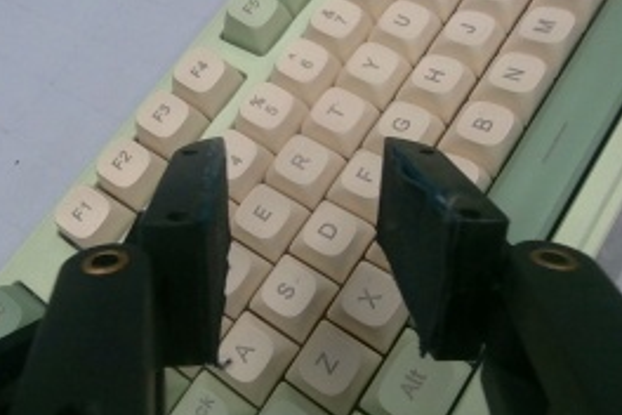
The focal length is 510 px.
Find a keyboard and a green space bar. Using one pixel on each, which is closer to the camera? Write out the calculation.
Keyboard: at (500, 45), depth ≈ 15.3 cm
Green space bar: at (533, 189), depth ≈ 12.8 cm
Compare the depths: 12.8 < 15.3
Answer: green space bar
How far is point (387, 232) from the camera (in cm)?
10.6
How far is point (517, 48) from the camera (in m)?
0.15
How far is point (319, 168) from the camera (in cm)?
14.4
